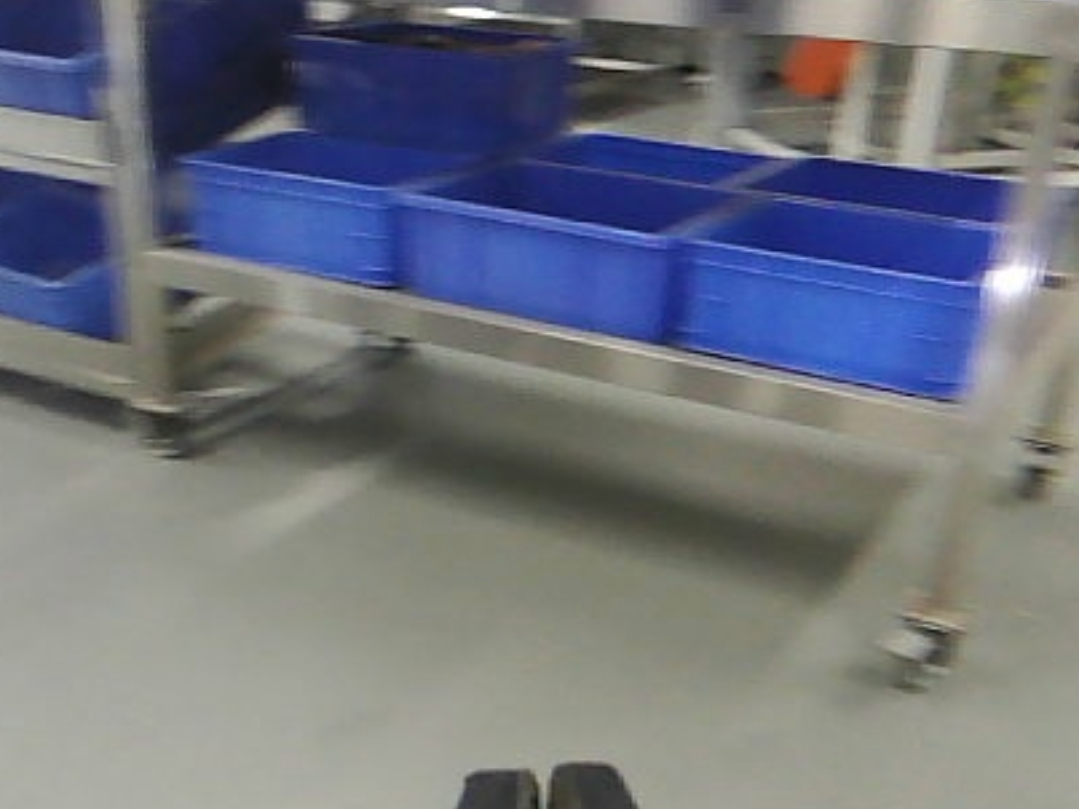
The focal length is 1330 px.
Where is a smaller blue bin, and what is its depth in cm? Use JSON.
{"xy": [303, 202], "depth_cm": 219.7}
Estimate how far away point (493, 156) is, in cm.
242.0
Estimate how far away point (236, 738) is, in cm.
170.7
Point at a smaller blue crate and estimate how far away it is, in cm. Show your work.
Position in the image: (855, 296)
Edges: (689, 267), (982, 316)
Apparent span = √((982 − 689)² + (316 − 267)²) = 297 px
Real span ≈ 41.4 cm
Distance = focal length × real span ÷ apparent span = 1330 × 41.4 ÷ 297 = 185.4 cm
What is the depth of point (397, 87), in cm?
245.9
